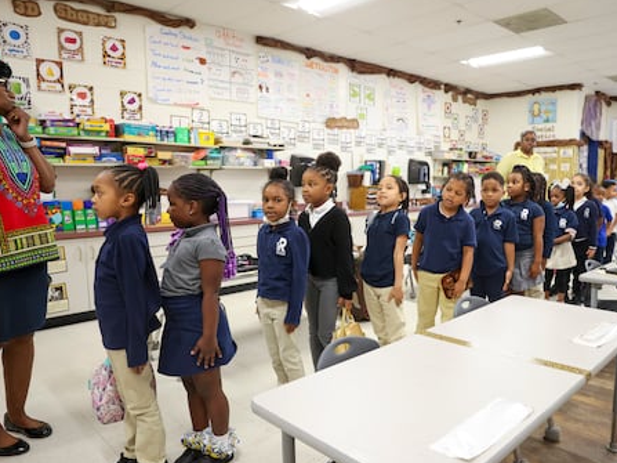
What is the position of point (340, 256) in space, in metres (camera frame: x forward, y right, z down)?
(2.31, 0.16, 0.13)

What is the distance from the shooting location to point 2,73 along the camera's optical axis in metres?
1.80

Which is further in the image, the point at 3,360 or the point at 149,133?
the point at 149,133

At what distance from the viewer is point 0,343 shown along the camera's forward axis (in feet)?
6.09

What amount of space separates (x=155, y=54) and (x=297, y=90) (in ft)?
6.40

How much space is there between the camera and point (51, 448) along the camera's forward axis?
201 centimetres

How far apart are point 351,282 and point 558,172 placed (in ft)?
25.2

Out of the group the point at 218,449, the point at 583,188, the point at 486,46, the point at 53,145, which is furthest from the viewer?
the point at 486,46

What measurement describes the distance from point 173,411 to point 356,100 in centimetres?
529

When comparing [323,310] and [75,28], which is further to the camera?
[75,28]

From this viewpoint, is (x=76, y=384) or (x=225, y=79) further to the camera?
(x=225, y=79)

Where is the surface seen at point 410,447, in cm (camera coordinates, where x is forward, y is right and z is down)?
(97, 22, 46)

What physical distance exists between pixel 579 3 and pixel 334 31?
2.43 m

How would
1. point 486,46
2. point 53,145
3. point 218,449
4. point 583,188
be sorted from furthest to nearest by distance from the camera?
point 486,46, point 583,188, point 53,145, point 218,449

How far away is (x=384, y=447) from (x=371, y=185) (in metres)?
5.78

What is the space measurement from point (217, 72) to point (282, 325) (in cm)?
367

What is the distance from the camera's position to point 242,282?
5138 millimetres

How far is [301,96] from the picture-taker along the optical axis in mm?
5813

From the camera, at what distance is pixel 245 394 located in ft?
8.54

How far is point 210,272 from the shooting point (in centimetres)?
165

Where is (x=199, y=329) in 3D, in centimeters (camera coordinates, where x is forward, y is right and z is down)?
(170, -43, 38)

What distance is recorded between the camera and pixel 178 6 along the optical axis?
14.0 feet

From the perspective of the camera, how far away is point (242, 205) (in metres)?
5.08
